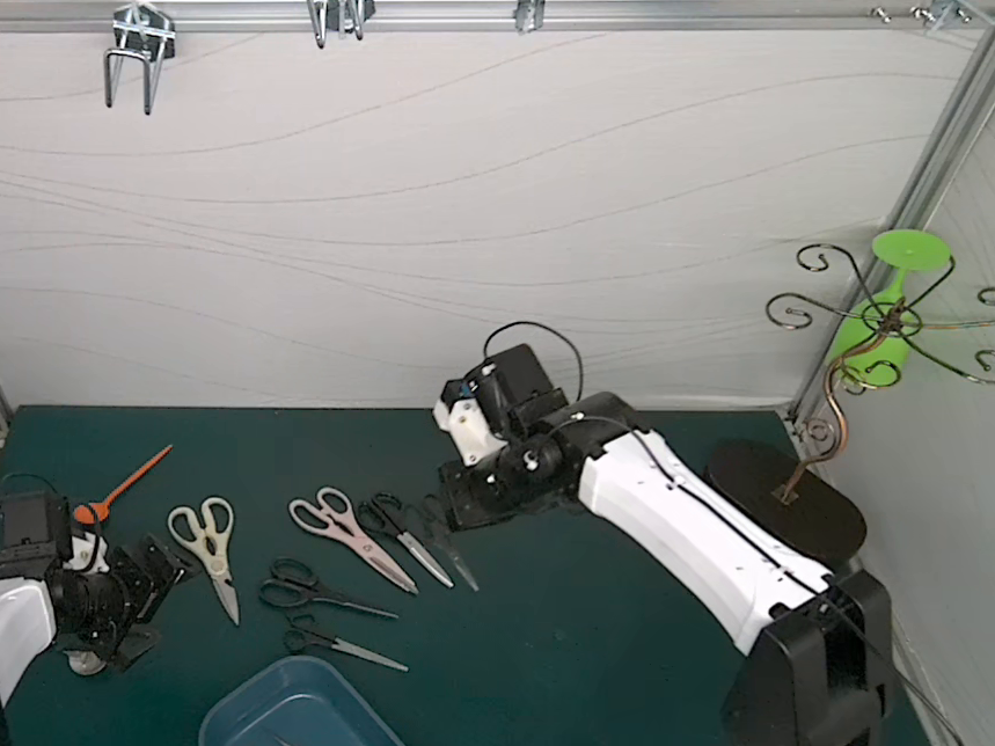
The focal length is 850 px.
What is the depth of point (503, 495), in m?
0.775
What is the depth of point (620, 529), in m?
0.642
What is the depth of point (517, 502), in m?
0.773
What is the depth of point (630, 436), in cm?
64.2
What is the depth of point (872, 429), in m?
0.983
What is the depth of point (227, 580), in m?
1.048
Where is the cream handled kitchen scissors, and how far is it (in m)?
(207, 528), 1.095 m
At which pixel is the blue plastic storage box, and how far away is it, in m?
(304, 702), 0.942 m
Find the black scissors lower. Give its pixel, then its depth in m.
(305, 633), 1.004 m
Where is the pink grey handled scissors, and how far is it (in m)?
(329, 512), 1.117 m
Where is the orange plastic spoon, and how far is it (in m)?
(102, 511), 1.113 m
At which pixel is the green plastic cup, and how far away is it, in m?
(873, 342), 0.898 m
